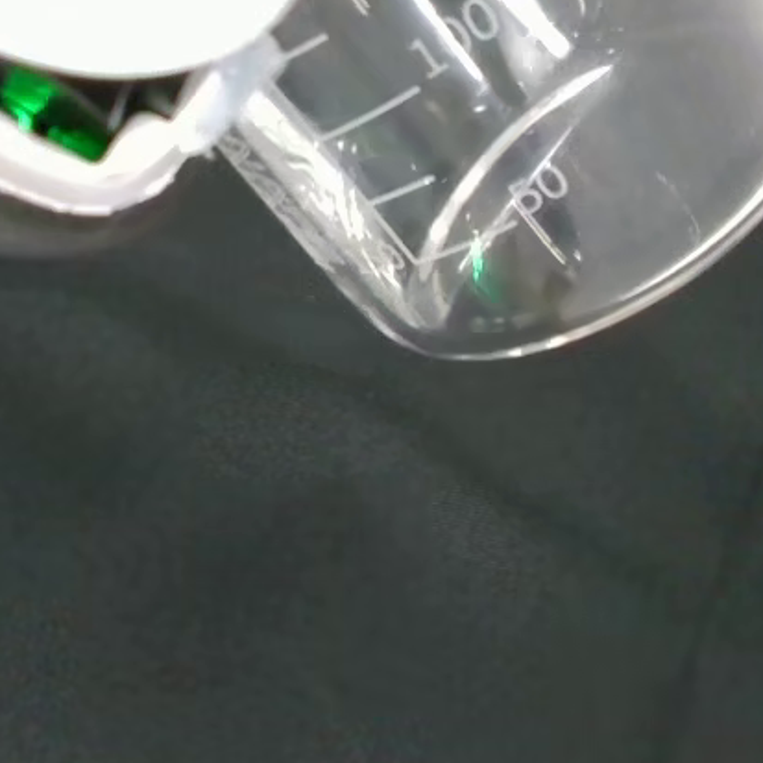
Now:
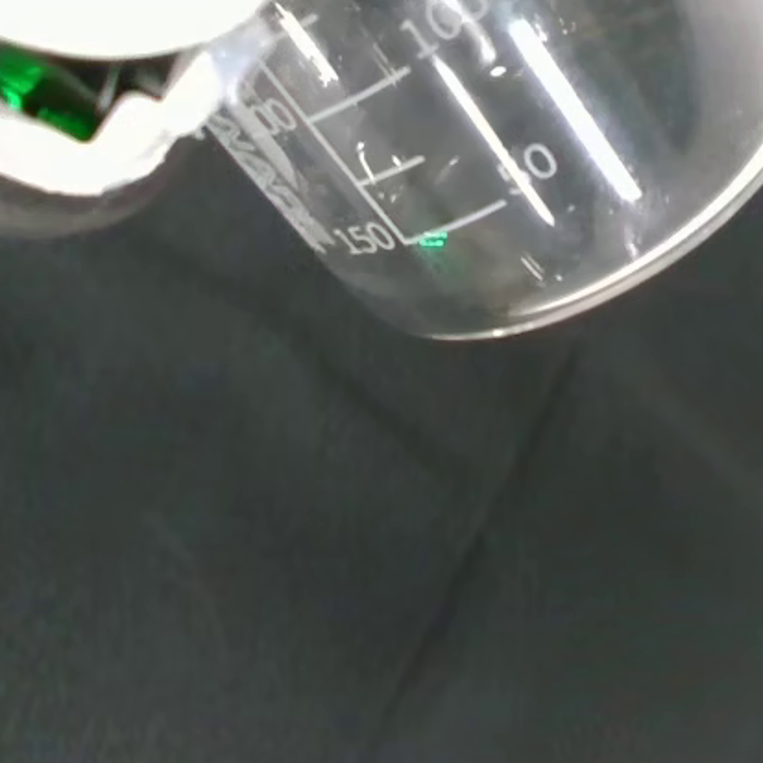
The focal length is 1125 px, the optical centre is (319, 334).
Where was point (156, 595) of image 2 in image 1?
[294, 741]
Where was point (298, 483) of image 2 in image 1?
[449, 601]
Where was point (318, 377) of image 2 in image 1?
[455, 477]
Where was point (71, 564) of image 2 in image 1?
[190, 705]
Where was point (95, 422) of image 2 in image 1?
[201, 539]
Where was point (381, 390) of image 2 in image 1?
[534, 488]
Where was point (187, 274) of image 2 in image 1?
[287, 371]
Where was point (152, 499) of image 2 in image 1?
[276, 626]
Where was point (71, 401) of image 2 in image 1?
[172, 518]
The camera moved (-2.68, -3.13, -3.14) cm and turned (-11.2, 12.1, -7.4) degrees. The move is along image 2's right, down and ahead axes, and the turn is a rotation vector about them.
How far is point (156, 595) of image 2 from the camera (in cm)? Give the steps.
Same point in image 1: (294, 741)
Lens distortion: small
Without the rotation = (294, 741) rotated by (11.2, -12.1, 7.4) degrees = (21, 493)
Disparity in x = 21 - 156 = -135 px
Pixels from centre = 21 - 319 = -298 px
Depth = (focal length × move right - pixels from centre × move ahead) / disparity = (1125 × (-2.68) - (-298) × (-3.14)) / (-135) = (-3015 - 935.72) / (-135) = -3950.72 / (-135) = 29.3 cm
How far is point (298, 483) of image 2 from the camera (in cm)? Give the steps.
Same point in image 1: (449, 601)
Lens distortion: small
Without the rotation = (449, 601) rotated by (11.2, -12.1, 7.4) degrees = (190, 375)
Disparity in x = 190 - 298 = -108 px
Pixels from centre = 190 - 319 = -129 px
Depth = (focal length × move right - pixels from centre × move ahead) / disparity = (1125 × (-2.68) - (-129) × (-3.14)) / (-108) = (-3015 - 405.06) / (-108) = -3420.06 / (-108) = 31.7 cm
